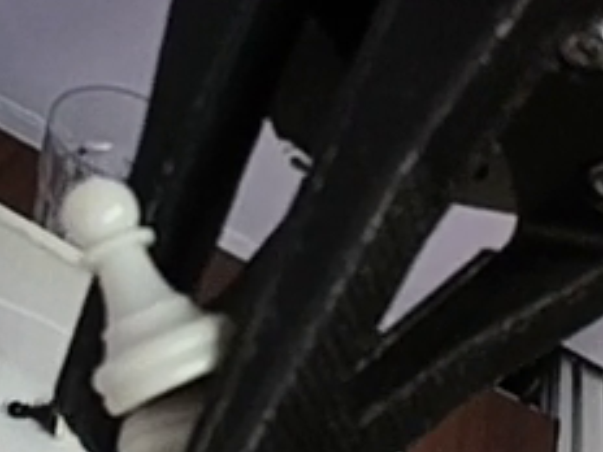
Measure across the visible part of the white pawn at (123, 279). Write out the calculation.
Physical size ≈ 2.4 cm
Edges: (79, 185), (174, 387)
Size in the image = √((174 − 79)² + (387 − 185)²) = 223 px
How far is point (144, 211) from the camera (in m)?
0.10
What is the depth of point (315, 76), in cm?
12.5
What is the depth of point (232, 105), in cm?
10.6
